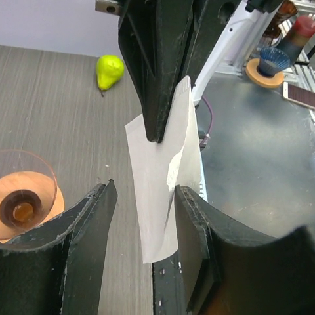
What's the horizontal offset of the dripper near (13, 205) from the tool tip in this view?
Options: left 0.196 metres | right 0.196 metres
left 0.196 metres

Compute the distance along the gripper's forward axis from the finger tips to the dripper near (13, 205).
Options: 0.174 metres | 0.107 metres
0.107 metres

